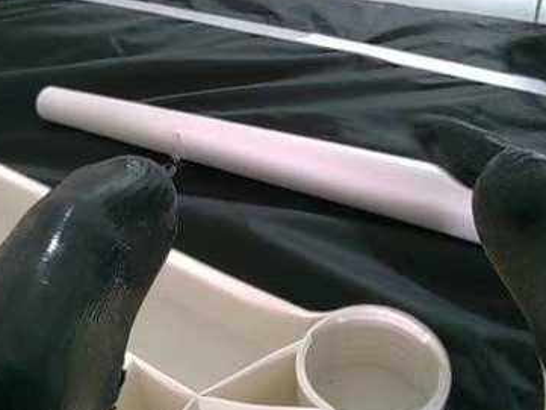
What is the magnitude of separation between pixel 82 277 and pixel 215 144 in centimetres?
29.9

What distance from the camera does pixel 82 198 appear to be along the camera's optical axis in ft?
0.26

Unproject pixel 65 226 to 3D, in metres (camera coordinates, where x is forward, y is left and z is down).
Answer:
(0.073, 0.024, 0.002)

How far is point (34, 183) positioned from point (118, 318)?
26.6 cm

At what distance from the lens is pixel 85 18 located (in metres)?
0.59

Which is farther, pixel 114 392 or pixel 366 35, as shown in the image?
pixel 366 35

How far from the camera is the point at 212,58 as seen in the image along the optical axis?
500 millimetres

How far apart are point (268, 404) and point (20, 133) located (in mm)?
273

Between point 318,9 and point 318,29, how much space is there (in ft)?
0.19

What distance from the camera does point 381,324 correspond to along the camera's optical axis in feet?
0.76

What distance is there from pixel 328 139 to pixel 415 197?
0.10 metres

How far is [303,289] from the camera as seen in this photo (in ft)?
0.95

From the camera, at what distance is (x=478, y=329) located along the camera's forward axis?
26.6cm

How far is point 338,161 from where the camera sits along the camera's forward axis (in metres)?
0.34

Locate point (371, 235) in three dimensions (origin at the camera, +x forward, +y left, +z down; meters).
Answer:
(0.323, -0.051, 0.015)

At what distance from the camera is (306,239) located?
32.0 centimetres

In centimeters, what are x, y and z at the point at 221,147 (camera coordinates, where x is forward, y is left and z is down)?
(36.4, 3.0, -3.4)

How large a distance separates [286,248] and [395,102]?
18.7 cm

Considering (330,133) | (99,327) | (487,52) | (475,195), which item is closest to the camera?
(99,327)

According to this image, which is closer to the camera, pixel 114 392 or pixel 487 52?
pixel 114 392

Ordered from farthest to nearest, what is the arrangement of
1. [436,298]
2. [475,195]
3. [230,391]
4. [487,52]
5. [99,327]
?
[487,52], [436,298], [230,391], [475,195], [99,327]

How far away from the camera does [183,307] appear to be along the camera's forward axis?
0.27m

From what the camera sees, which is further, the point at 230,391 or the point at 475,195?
the point at 230,391
